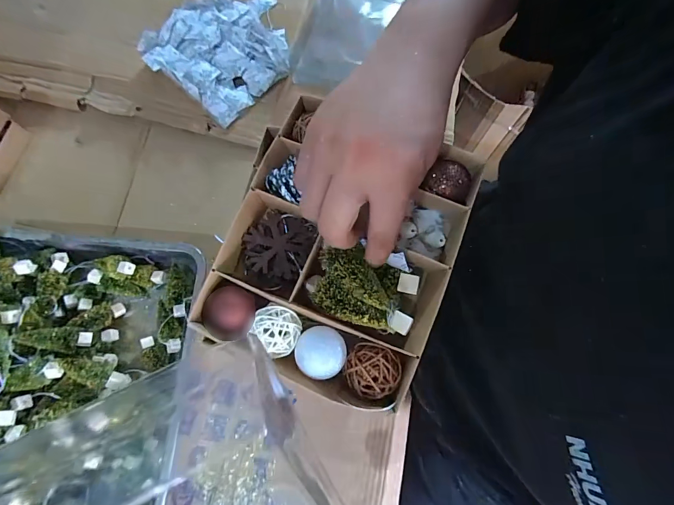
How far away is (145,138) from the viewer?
560 millimetres

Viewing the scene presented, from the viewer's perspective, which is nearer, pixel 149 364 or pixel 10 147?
pixel 149 364

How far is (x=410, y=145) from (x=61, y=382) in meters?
0.508

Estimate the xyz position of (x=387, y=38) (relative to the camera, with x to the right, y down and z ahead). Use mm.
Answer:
(32, -134, 224)

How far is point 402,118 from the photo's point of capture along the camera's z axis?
20.2 cm

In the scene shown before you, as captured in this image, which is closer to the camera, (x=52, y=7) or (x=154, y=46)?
(x=154, y=46)

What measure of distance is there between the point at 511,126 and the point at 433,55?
0.616 metres

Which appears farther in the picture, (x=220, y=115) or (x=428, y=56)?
(x=220, y=115)

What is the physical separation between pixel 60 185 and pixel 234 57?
0.354 m

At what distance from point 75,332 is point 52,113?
391 mm

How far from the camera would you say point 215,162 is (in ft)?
1.914

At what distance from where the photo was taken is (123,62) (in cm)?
61.5

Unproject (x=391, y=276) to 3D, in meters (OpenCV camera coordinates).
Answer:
(0.042, 0.018, 0.278)

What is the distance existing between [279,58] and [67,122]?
14.71 inches

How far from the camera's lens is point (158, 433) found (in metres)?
0.501

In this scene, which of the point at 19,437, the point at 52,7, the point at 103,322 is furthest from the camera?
the point at 52,7

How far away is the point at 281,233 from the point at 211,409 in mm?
358

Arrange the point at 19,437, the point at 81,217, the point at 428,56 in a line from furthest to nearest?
the point at 81,217 > the point at 19,437 > the point at 428,56

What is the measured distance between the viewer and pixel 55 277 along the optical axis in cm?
50.4

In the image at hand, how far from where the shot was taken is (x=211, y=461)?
0.497m

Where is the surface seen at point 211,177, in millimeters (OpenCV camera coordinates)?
(-206, -124, 587)

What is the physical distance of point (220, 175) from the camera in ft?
1.936

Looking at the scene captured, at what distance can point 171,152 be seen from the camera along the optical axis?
566 mm
